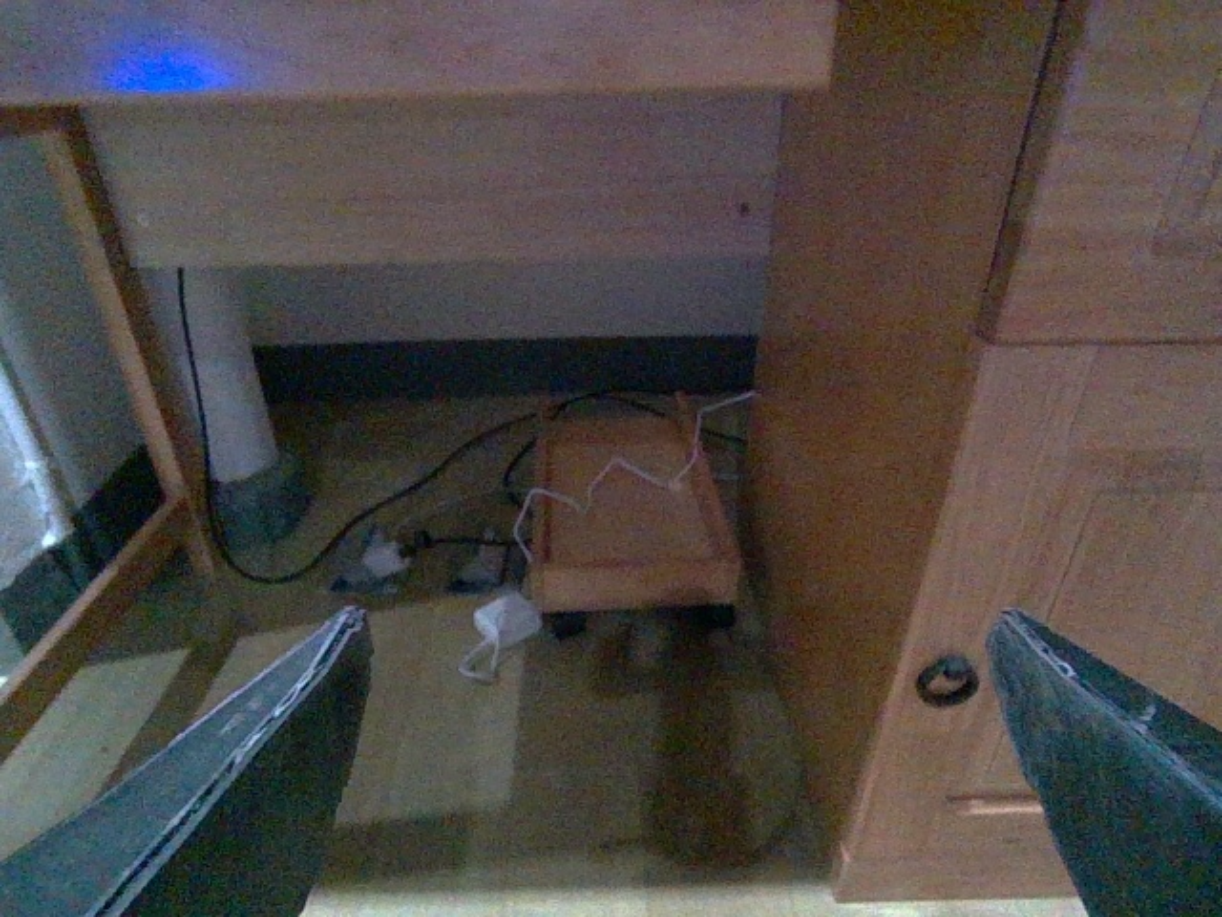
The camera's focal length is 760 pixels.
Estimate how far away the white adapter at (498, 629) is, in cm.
87.4
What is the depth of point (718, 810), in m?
0.709
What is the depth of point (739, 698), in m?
0.814
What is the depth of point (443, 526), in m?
1.070
